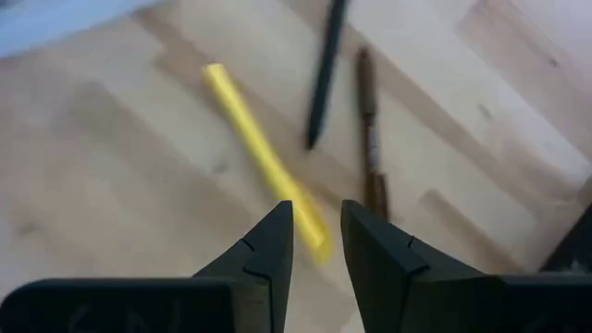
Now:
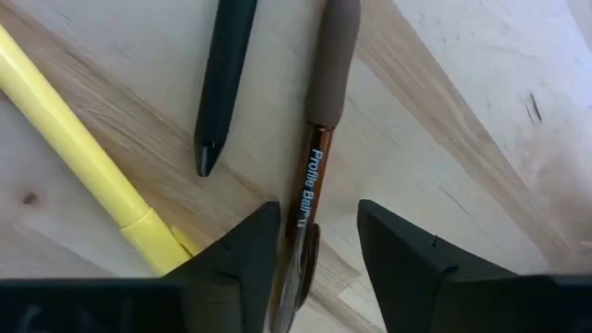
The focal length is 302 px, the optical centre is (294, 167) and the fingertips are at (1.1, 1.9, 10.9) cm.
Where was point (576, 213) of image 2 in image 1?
[540, 179]
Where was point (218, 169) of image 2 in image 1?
[317, 149]
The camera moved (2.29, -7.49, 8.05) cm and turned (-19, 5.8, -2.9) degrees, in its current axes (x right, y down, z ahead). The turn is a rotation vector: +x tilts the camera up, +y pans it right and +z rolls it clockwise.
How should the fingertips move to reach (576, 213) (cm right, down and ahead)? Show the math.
Same point in image 1: (540, 179)
Lens distortion: small
Without the rotation = (540, 179) rotated by (19, -5.8, 2.9) degrees = (502, 91)
Parallax in y = 91 − 213 = -122 px
Pixels from centre = 91 − 167 = -76 px
Depth = (focal length × move down − pixels from centre × move ahead) / parallax = (302 × (-7.49) − (-76) × 8.05) / (-122) = (-2261.98 − (-611.8)) / (-122) = -1650.18 / (-122) = 13.5 cm
Right of the camera ≈ 12.8 cm
Down from the camera ≈ 2.1 cm
From the fingertips = (right, down, depth) − fingertips = (12.8, 2.1, 13.5) − (1.1, 1.9, 10.9) = (11.7, 0.2, 2.6) cm
Between the fingers? no
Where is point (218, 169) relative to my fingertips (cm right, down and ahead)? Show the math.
Same point in image 1: (317, 149)
Lens distortion: small
Without the rotation = (317, 149) rotated by (19, -5.8, 2.9) degrees = (290, 43)
Parallax in y = 43 − 169 = -126 px
Pixels from centre = 43 − 167 = -124 px
Depth = (focal length × move down − pixels from centre × move ahead) / parallax = (302 × (-7.49) − (-124) × 8.05) / (-126) = (-2261.98 − (-998.2)) / (-126) = -1263.78 / (-126) = 10.0 cm
Right of the camera = (x − centre x) × depth / focal length = (218 − 294) × 10.0 / 302 = -2.5 cm
Down from the camera = (y − centre y) × depth / focal length = (169 − 167) × 10.0 / 302 = 0.1 cm
From the fingertips = (right, down, depth) − fingertips = (-2.5, 0.1, 10.0) − (1.1, 1.9, 10.9) = (-3.6, -1.8, -0.9) cm
Between the fingers? no
